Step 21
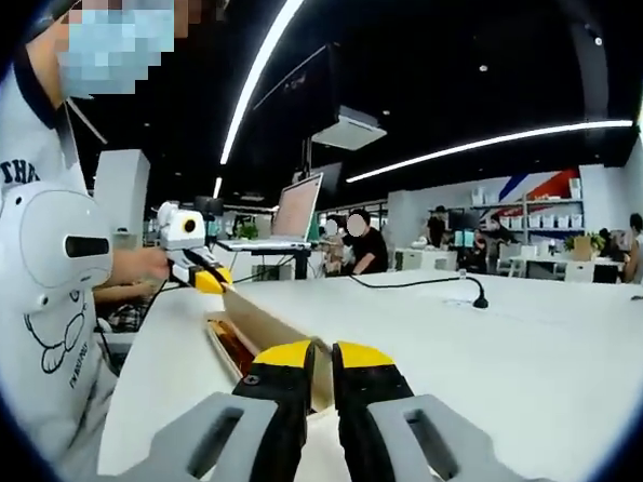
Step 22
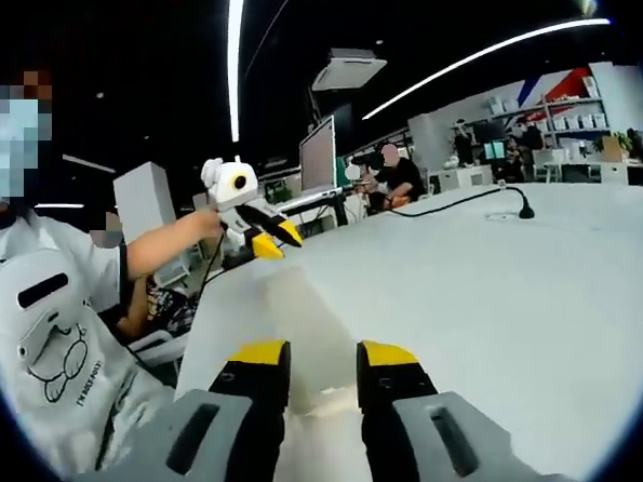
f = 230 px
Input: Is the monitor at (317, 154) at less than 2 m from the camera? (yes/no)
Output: Yes
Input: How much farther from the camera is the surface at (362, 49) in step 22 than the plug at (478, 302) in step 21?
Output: 1.93 m
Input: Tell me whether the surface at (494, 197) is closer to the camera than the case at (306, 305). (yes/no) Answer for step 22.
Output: No
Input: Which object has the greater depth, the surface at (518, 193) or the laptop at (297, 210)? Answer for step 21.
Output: The surface at (518, 193)
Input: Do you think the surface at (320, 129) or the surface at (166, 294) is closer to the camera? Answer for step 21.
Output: The surface at (166, 294)
